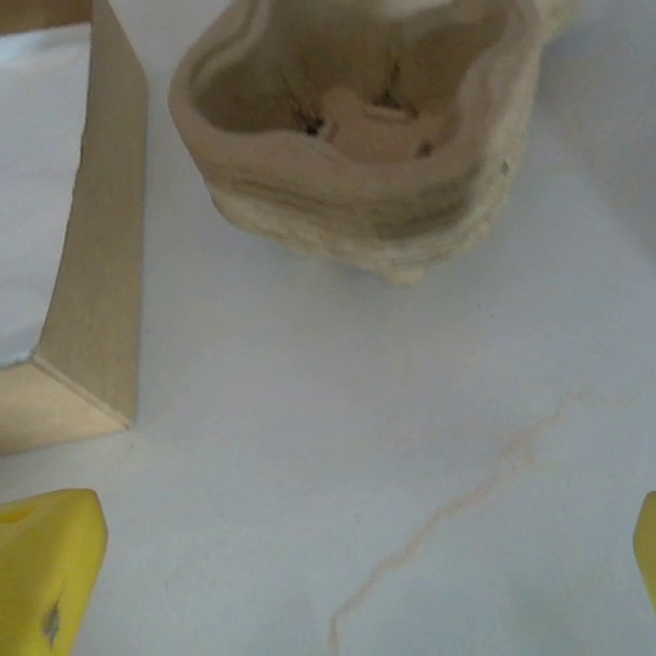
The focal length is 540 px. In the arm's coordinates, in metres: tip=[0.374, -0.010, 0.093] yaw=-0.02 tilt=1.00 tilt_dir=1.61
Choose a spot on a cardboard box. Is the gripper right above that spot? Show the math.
Cardboard box: at (100, 260)
Going straight down, the gripper lands at: (392, 569)
Gap right in the picture ≈ -0.101 m
Gap up in the picture ≈ 0.098 m
Picture right, in the arm's axes = (cos(yaw), sin(yaw)) = (cos(-0.02), sin(-0.02)) = (1.000, -0.020)
Picture up, in the arm's axes = (-sin(yaw), cos(yaw)) = (0.020, 1.000)
Move = gap right * picture right + gap up * picture up = -0.101 * (1.000, -0.020) + 0.098 * (0.020, 1.000) = (-0.099, 0.100) m
Goal = tip + move = (0.374, -0.010) + (-0.099, 0.100) = (0.275, 0.090) m
Distance to move = sqrt((-0.099)^2 + 0.100^2) = 0.141 m
Lined up (within 0.02 m)? 0.141 >= 0.02, so no
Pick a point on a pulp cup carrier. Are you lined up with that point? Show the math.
Pulp cup carrier: at (365, 123)
Going straight down, the gripper lands at: (392, 569)
Gap right in the picture ≈ -0.005 m
Gap up in the picture ≈ 0.141 m
Picture right, in the arm's axes = (cos(yaw), sin(yaw)) = (cos(-0.02), sin(-0.02)) = (1.000, -0.020)
Picture up, in the arm's axes = (-sin(yaw), cos(yaw)) = (0.020, 1.000)
Move = gap right * picture right + gap up * picture up = -0.005 * (1.000, -0.020) + 0.141 * (0.020, 1.000) = (-0.002, 0.141) m
Goal = tip + move = (0.374, -0.010) + (-0.002, 0.141) = (0.372, 0.131) m
Distance to move = sqrt((-0.002)^2 + 0.141^2) = 0.141 m
Lined up (within 0.02 m)? 0.141 >= 0.02, so no
